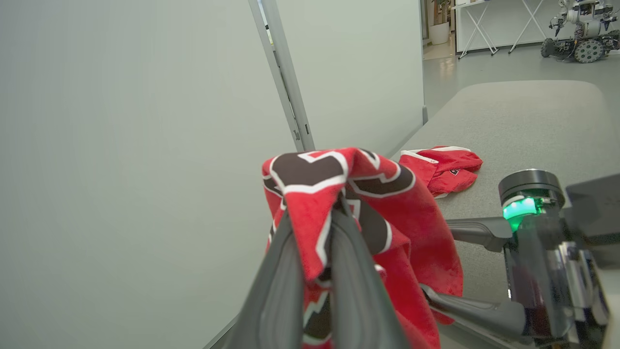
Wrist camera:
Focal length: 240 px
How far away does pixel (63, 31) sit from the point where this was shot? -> 35.9cm
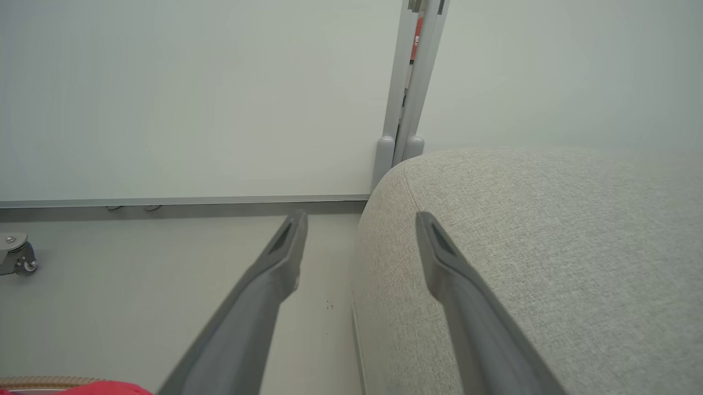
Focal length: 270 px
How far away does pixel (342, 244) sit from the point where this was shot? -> 63.3cm
